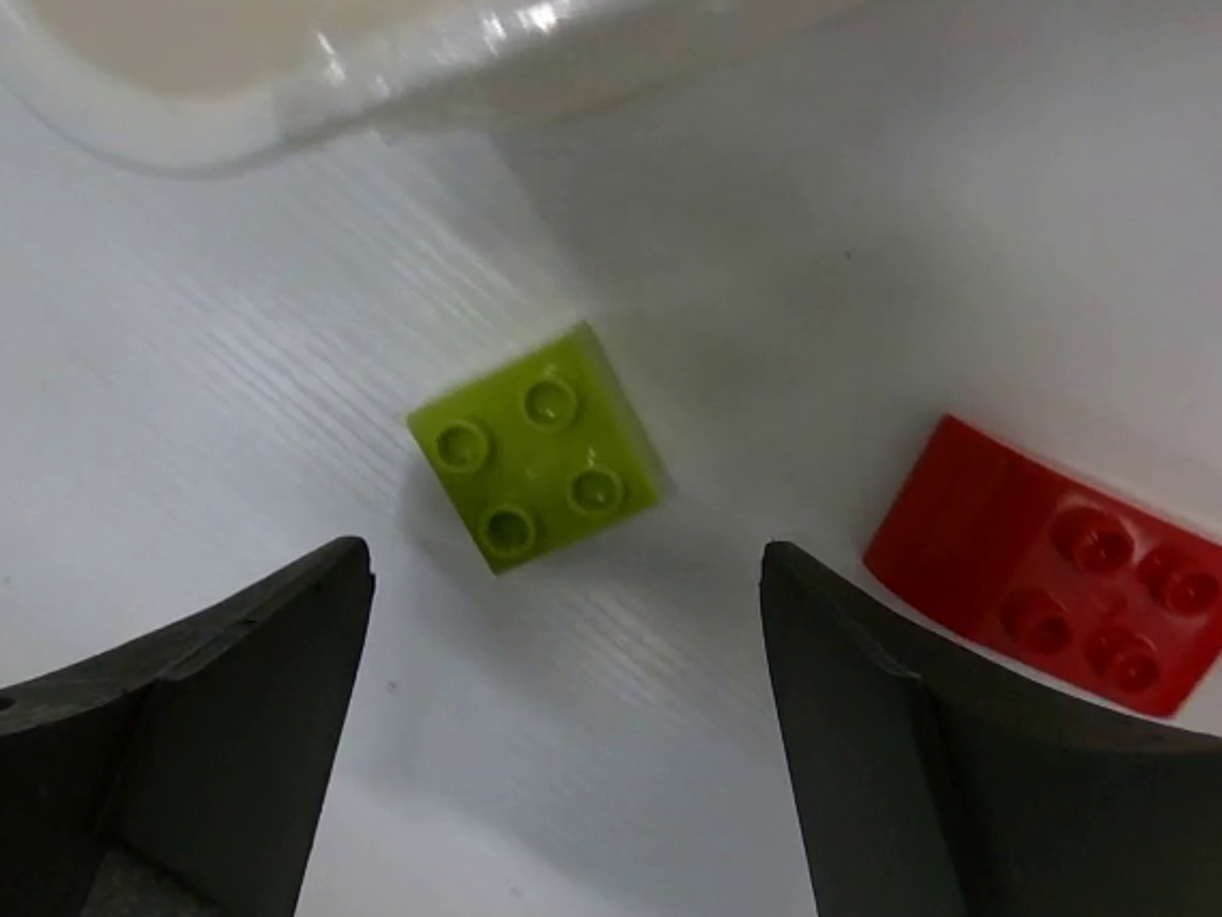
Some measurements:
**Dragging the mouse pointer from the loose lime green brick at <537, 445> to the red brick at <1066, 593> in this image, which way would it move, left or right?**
right

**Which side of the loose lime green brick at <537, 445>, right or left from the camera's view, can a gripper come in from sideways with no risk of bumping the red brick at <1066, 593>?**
left

